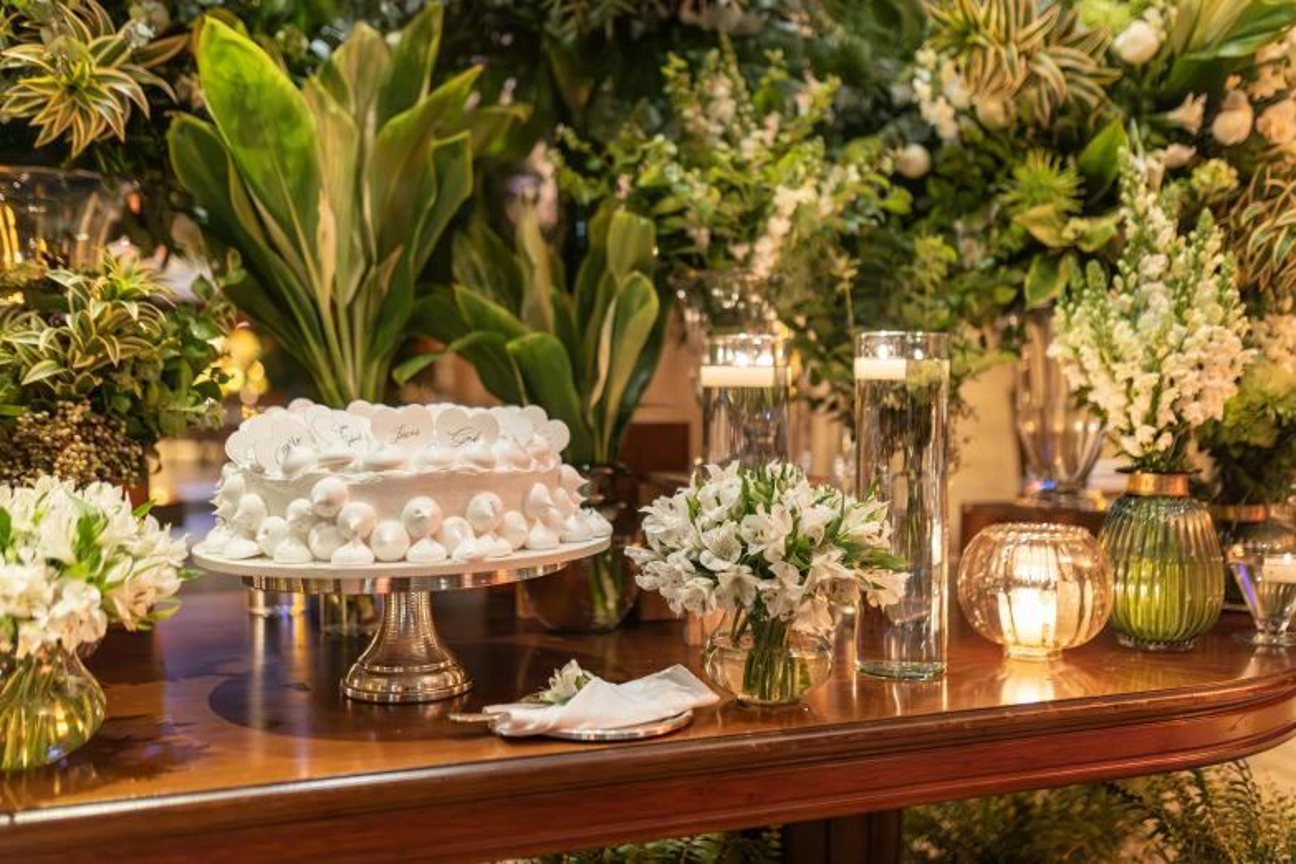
- Need the white cake located at (398, 485)'s length.
- 0.29 meters.
- What would you say the width of the flower arrangement on table located at (765, 568) is?
- 0.21 meters.
- How long is the glassware on table located at (907, 495) please?
- 0.29 meters.
- What's the depth to the flower arrangement on table located at (765, 568)?
- 1.37 meters.
- I'm curious how wide the glassware on table located at (907, 495) is.
- 0.08 meters.
